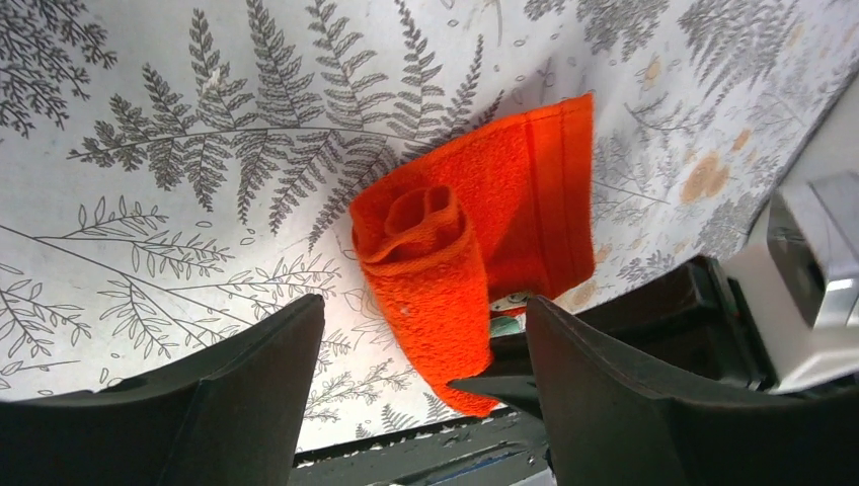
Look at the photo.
The left-right offset of the orange towel at (440, 265) with respect to the end effector is 0.006 metres to the right.
For the fingertips to be even with the orange towel at (440, 265), the arm must advance 0.018 metres.
